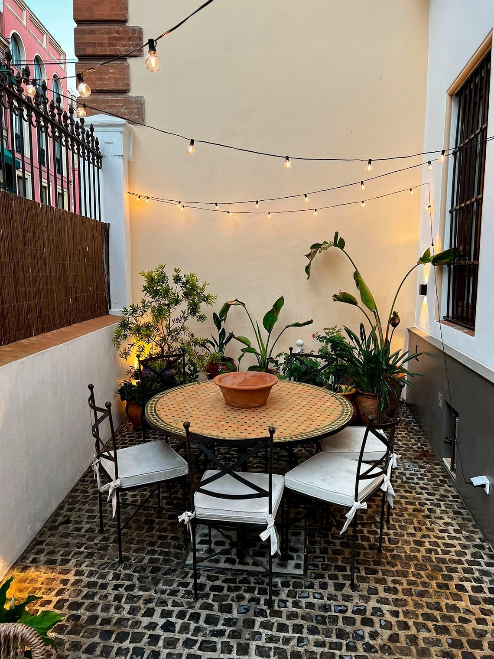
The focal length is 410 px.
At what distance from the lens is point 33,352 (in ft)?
9.00

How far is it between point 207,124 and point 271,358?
3.08 metres

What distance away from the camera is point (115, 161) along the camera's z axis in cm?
493

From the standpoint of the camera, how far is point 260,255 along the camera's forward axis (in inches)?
213

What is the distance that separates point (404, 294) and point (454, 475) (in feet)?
8.49

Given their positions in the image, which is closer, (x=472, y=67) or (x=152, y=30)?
(x=472, y=67)

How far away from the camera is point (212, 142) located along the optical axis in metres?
5.21

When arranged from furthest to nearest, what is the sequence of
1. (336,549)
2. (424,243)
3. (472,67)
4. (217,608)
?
(424,243)
(472,67)
(336,549)
(217,608)

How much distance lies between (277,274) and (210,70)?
2654mm

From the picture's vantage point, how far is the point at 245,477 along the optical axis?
2.43m

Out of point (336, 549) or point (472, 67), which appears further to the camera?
point (472, 67)

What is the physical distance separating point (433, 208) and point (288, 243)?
1.73 m

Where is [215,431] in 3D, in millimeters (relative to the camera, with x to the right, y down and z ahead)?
(-185, 594, 2395)

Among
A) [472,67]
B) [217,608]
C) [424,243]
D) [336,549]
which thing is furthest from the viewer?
[424,243]

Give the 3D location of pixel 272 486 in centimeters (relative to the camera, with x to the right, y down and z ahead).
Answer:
(15, 90, 236)

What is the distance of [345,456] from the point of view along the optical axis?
281cm

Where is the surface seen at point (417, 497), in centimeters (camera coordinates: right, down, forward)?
(132, 130, 319)

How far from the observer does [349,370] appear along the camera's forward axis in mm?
4523

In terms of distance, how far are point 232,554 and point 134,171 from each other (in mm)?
4591

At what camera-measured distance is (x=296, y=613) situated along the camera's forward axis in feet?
6.89

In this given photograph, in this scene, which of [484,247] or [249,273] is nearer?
[484,247]

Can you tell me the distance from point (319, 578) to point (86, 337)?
2605 mm

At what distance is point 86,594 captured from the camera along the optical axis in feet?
7.27
